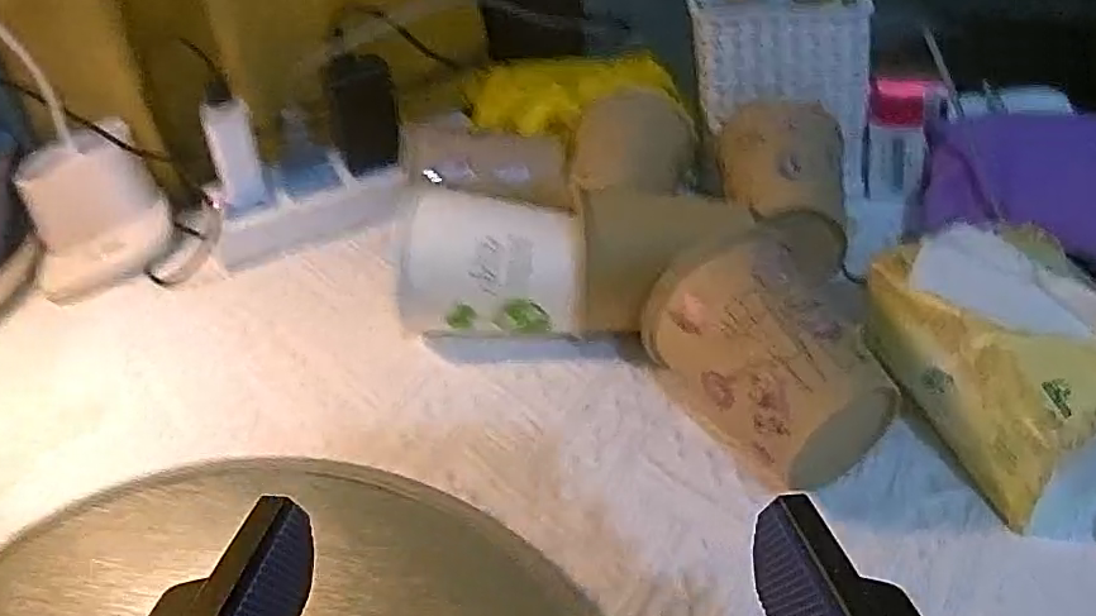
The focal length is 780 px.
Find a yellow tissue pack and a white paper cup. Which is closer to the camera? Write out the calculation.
Yellow tissue pack: at (1024, 364), depth ≈ 22.8 cm
White paper cup: at (490, 267), depth ≈ 32.9 cm
Comparison: 22.8 < 32.9
Closer: yellow tissue pack
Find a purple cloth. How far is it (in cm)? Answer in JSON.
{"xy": [1024, 170], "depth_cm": 35.8}
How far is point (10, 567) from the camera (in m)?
0.273
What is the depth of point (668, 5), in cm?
52.6
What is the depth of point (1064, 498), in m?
0.225
